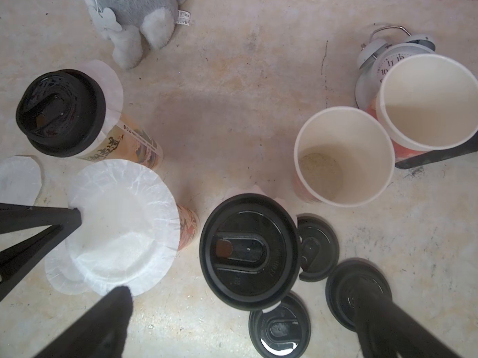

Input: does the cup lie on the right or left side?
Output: Right.
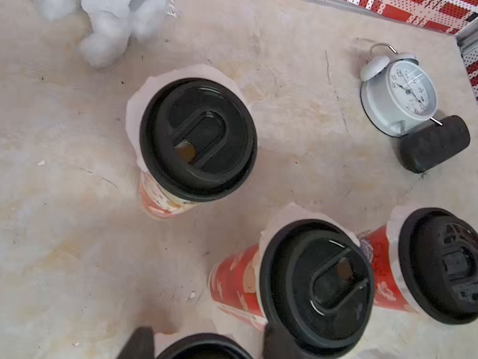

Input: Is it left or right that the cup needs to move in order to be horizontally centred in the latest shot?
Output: Left.
